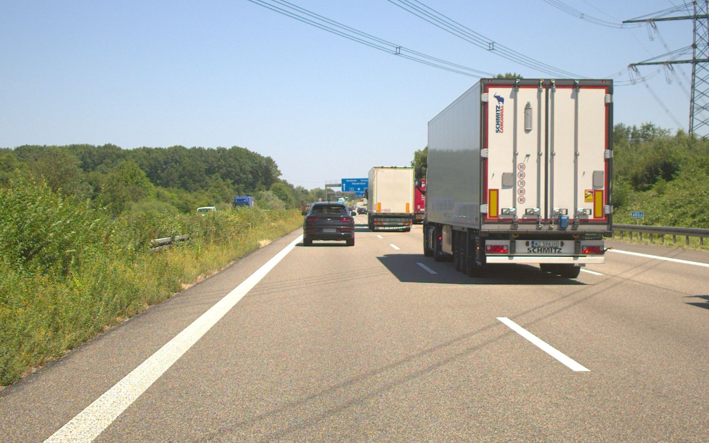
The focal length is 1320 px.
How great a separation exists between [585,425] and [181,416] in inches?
113

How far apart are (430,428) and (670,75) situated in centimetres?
1693

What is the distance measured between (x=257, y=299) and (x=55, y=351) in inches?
343

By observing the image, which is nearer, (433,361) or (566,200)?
(433,361)

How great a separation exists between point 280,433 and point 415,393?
6.76 ft

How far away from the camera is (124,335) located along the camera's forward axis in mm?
15363

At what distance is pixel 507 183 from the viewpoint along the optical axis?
27.1m

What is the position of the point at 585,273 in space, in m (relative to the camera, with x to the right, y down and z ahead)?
(4.79, 1.06, 27.53)

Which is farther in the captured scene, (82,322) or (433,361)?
(82,322)

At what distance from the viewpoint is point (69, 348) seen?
12.7 meters

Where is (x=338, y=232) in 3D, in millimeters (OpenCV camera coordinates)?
(-592, 414, 49284)

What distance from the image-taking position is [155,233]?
90.8ft

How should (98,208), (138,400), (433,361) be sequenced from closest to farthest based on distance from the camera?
(138,400), (433,361), (98,208)

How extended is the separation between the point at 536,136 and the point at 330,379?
13867 millimetres

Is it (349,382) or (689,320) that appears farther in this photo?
(689,320)

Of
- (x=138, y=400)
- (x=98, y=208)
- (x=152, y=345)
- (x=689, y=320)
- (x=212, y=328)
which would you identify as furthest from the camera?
(x=98, y=208)

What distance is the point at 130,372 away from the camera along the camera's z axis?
470 inches

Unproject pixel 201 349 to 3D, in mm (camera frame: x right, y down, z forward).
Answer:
(-1608, 1339, 13927)

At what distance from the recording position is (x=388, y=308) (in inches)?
771

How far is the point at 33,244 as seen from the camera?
16.7 m

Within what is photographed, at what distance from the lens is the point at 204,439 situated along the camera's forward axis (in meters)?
8.68

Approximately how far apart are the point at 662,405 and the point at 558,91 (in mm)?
15047

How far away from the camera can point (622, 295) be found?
22.7m
